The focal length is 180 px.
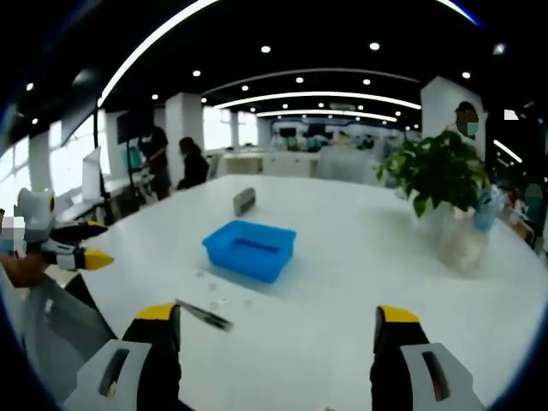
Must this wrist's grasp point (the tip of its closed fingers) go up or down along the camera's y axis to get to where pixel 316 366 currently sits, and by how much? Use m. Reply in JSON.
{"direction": "down", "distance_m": 0.124}

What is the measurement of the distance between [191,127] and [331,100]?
13.391 ft

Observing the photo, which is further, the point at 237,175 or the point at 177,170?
the point at 177,170

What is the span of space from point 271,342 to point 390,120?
246.16 inches

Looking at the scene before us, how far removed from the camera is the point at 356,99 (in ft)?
13.649

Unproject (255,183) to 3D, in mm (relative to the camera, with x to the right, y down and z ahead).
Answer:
(-121, -197, 1018)

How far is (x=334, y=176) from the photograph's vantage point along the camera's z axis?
5.329 ft

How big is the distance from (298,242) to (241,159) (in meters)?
3.352

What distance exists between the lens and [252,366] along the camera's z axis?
6.62 inches

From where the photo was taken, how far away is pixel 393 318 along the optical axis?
0.253ft

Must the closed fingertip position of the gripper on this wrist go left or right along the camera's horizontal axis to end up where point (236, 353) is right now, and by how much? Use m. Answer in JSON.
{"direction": "left", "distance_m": 0.057}

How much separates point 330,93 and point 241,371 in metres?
5.104

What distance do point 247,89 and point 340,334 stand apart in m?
5.237

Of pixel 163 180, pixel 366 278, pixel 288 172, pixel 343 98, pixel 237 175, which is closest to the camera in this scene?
pixel 366 278

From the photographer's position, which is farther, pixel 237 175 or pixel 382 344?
pixel 237 175

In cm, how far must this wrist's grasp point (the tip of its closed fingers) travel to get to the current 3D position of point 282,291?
18.3

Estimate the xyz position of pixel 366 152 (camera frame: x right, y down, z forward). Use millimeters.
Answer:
(874, -638, 1531)

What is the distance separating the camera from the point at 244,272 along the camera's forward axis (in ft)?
1.092

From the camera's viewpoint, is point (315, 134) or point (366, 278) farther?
point (315, 134)

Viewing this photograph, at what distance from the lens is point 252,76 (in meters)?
2.998

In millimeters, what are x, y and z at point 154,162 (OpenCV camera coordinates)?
(-1653, -756, 1956)

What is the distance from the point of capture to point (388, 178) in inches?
103.93

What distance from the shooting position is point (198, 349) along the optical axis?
7.17 inches

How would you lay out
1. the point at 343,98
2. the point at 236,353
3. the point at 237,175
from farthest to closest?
the point at 343,98, the point at 237,175, the point at 236,353

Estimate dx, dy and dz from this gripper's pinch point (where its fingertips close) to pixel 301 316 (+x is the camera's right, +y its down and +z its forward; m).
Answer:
(0.034, 0.089, 0.121)

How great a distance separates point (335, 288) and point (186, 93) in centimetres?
449.8

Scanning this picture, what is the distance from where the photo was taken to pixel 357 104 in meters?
4.348
